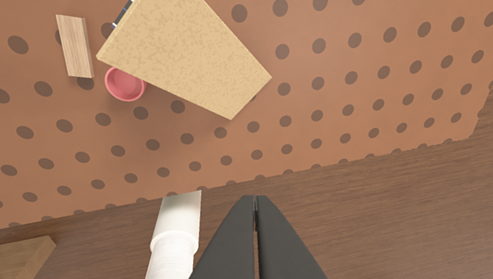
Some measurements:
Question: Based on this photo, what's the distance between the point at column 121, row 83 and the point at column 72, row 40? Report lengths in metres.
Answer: 0.067 metres.

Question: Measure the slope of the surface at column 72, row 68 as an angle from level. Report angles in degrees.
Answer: 0°.

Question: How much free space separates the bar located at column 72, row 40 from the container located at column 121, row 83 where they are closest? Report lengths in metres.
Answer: 0.022 metres.

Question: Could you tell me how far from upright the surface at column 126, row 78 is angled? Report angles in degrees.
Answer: 90°.

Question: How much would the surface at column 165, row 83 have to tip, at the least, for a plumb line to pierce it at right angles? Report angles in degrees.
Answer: 39°.

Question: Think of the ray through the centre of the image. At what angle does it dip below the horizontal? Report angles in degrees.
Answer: 61°.

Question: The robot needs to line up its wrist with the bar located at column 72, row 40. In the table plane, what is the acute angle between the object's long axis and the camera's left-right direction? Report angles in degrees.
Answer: 82°.

